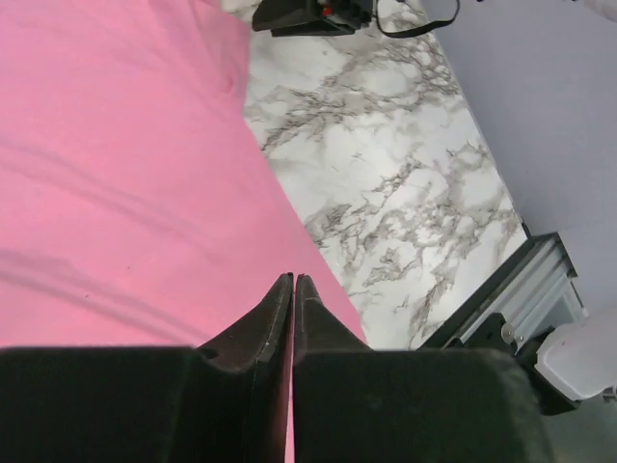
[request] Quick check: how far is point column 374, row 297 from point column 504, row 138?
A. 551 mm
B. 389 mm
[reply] B.
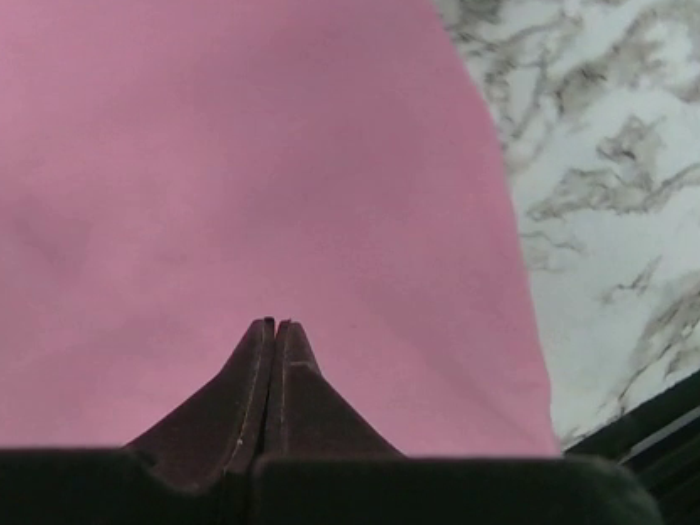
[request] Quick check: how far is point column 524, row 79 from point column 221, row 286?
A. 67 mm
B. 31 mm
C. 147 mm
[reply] C.
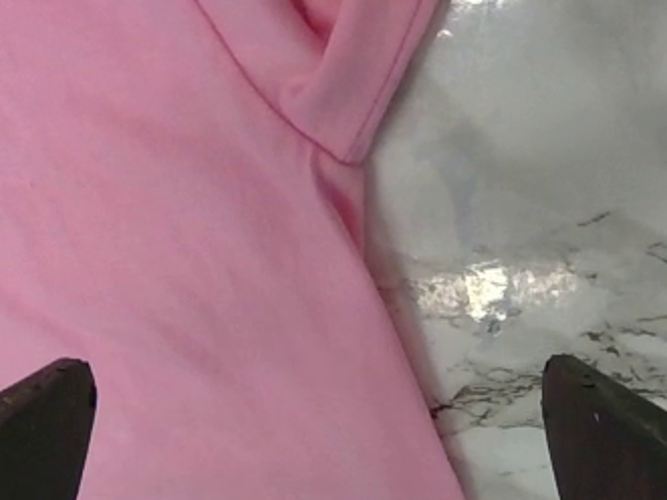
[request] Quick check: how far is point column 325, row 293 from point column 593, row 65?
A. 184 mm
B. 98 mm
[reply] B.
